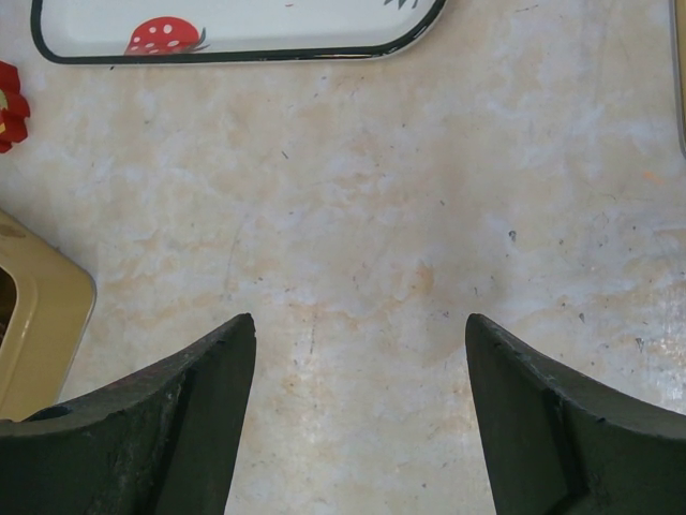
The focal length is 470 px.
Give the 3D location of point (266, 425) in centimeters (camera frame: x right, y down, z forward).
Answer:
(-5.1, 11.2, 31.3)

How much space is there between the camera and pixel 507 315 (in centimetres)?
25.2

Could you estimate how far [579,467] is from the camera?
0.226 feet

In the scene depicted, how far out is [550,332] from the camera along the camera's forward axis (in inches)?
9.54

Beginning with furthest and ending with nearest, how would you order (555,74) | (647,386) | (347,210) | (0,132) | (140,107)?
(0,132)
(140,107)
(347,210)
(555,74)
(647,386)

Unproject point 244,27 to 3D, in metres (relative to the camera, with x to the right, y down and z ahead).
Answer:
(-0.068, -0.161, 0.329)

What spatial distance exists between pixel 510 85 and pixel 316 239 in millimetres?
148

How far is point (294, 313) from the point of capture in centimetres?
30.8

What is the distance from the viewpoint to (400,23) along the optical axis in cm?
28.1

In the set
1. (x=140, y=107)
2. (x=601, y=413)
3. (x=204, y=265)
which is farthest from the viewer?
(x=140, y=107)

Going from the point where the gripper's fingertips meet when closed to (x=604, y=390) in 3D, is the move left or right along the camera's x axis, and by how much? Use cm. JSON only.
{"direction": "right", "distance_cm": 4.3}

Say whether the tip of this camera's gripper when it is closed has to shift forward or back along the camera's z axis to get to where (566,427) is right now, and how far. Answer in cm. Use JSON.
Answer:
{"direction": "back", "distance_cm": 7.6}

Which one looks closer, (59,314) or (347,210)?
(347,210)

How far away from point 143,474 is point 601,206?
0.787ft

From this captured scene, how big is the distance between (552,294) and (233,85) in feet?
0.838

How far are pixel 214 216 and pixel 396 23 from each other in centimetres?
17.7

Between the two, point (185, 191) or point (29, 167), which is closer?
point (185, 191)

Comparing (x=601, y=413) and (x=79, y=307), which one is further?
(x=79, y=307)

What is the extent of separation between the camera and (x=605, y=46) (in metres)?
0.237

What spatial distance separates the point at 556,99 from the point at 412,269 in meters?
0.124

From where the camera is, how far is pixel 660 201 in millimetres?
223

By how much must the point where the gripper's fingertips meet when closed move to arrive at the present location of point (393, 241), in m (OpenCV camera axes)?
(0.025, -0.031, 0.132)

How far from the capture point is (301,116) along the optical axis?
1.021 feet

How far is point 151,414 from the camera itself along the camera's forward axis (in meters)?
0.078

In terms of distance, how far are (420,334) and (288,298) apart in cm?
9.2

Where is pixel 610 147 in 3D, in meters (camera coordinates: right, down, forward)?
(0.141, -0.058, 0.234)

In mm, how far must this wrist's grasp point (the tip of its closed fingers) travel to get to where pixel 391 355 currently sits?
137
